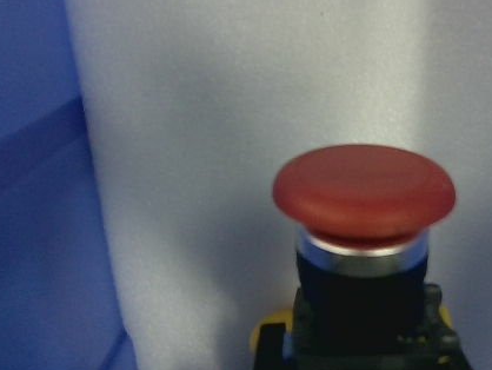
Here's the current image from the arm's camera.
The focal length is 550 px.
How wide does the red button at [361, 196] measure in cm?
about 4.6 cm

